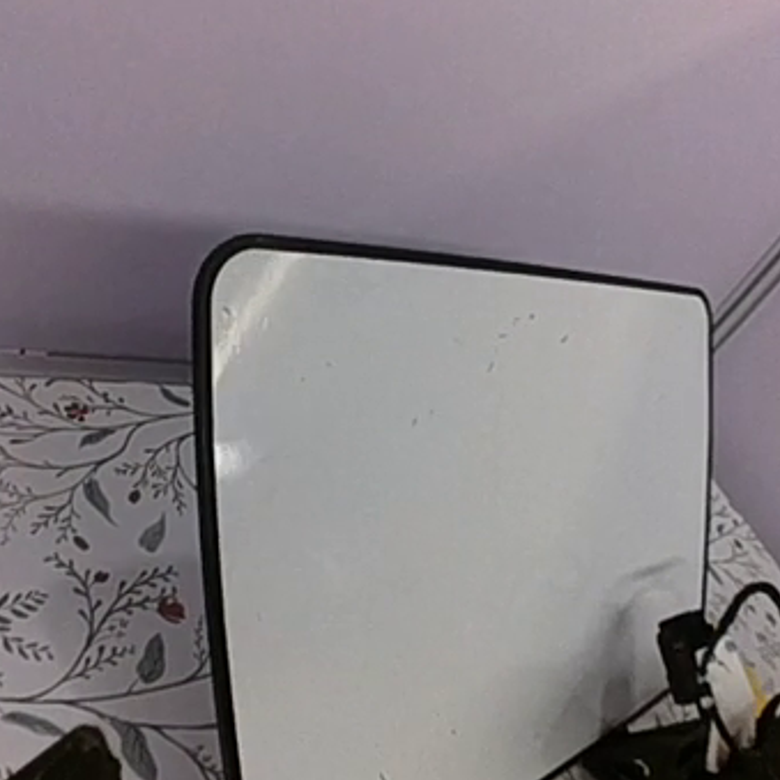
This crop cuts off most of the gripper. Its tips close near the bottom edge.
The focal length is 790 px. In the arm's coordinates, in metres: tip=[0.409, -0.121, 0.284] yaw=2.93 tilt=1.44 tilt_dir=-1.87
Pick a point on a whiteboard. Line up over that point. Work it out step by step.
Whiteboard: pixel (454, 449)
Where the gripper would land: below the image
Offset right in the image ≈ 0.072 m
Offset up in the image ≈ 0.228 m
Image right, in the arm's axes = (cos(yaw), sin(yaw)) = (cos(2.93), sin(2.93)) = (-0.978, 0.210)
Image up, in the arm's axes = (-sin(yaw), cos(yaw)) = (-0.210, -0.978)
Move = offset right × image right + offset up × image up = 0.072 × (-0.978, 0.210) + 0.228 × (-0.210, -0.978) = (-0.118, -0.208) m
New position = tip + move = (0.409, -0.121) + (-0.118, -0.208) = (0.291, -0.329) m
Distance to move = √((-0.118)² + (-0.208)²) = 0.239 m
Lined up to begin with (within 0.02 m)? 0.239 ≥ 0.02, so no
